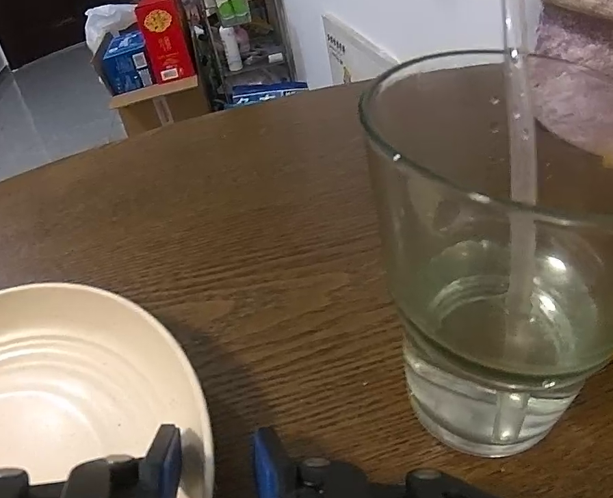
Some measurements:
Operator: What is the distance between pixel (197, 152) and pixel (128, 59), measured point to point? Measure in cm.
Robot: 143.7
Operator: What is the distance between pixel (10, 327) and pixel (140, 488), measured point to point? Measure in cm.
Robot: 14.2
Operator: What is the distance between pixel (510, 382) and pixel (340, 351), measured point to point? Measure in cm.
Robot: 9.0
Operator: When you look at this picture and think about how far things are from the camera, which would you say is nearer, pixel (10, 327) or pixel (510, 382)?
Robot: pixel (510, 382)
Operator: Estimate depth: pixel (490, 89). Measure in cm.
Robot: 14.2
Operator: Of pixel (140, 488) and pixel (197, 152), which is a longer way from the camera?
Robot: pixel (197, 152)
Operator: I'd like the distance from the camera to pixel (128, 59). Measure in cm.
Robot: 155.8
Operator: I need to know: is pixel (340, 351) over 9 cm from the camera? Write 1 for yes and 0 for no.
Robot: 1
